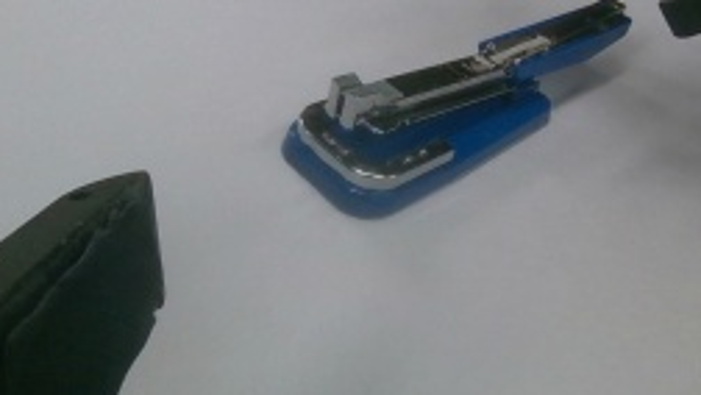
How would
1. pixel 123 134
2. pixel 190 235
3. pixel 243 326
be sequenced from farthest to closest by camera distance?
pixel 123 134, pixel 190 235, pixel 243 326

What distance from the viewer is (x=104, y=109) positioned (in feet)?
0.829

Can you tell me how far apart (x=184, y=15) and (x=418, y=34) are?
0.429 ft

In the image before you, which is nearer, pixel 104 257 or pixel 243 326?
pixel 104 257

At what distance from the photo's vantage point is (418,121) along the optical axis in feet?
0.779

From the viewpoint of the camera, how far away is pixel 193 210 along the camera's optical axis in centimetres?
21.8

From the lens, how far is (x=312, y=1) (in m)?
0.358

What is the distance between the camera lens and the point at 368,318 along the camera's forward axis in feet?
0.637

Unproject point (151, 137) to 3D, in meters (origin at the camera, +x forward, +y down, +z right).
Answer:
(0.243, -0.024, -0.079)

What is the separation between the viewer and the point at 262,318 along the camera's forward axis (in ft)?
0.620

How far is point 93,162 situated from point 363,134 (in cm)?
10.1

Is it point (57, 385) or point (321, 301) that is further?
point (321, 301)

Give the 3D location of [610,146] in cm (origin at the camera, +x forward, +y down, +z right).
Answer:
(29.0, -2.5, 12.8)

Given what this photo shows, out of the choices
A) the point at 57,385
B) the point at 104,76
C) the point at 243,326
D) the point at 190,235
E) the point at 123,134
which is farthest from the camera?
the point at 104,76

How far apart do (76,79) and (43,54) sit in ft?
0.085

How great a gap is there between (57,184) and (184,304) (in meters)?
0.071

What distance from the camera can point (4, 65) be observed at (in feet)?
0.869

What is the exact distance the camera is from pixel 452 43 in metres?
0.345

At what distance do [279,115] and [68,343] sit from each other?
0.669 ft

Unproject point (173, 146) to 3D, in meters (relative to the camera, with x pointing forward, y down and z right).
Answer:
(0.241, -0.021, -0.070)

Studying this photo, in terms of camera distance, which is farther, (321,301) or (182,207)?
(182,207)

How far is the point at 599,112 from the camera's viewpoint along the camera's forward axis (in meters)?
0.313

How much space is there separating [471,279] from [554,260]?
0.121 ft
